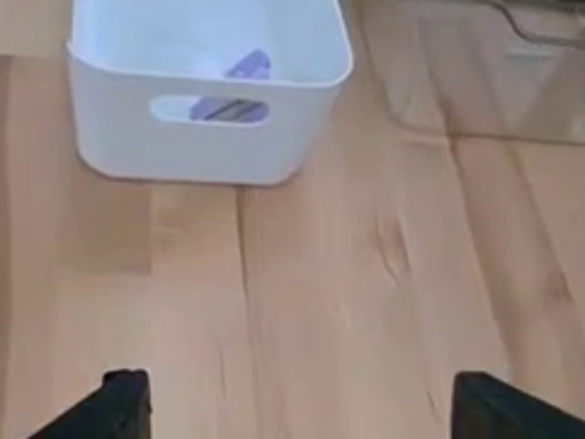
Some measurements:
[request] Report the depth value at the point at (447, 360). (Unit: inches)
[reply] 15.7 in.
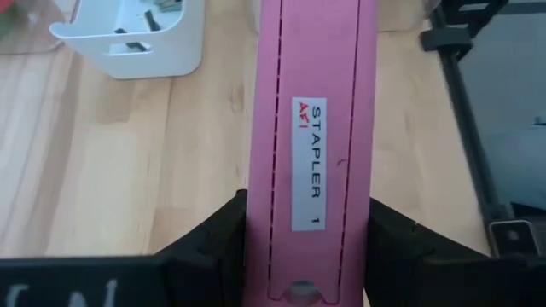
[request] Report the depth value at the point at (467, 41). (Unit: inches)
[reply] 13.5 in.
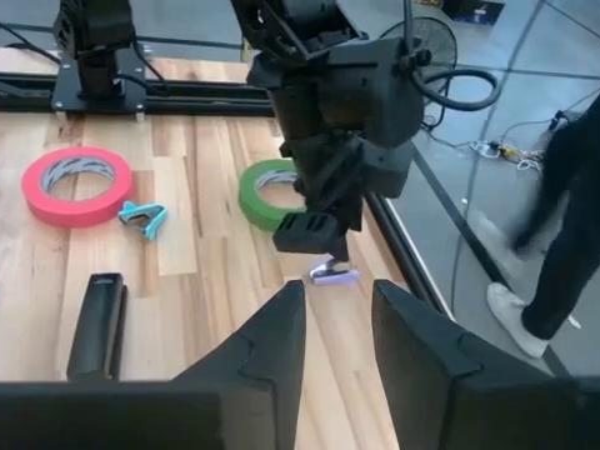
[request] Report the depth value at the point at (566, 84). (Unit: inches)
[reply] 133.2 in.
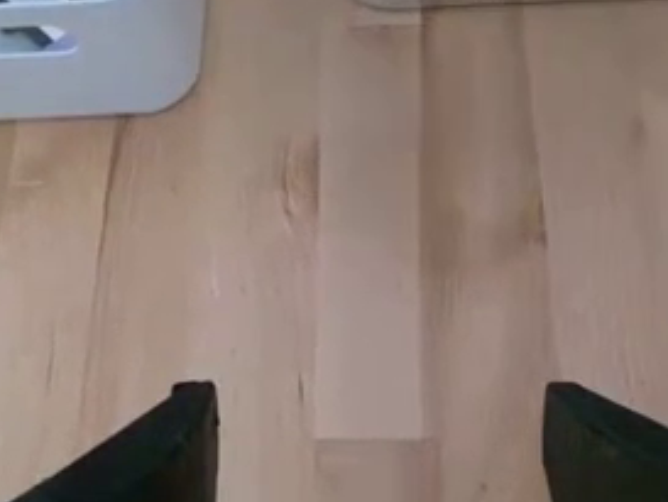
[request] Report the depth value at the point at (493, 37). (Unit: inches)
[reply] 14.3 in.
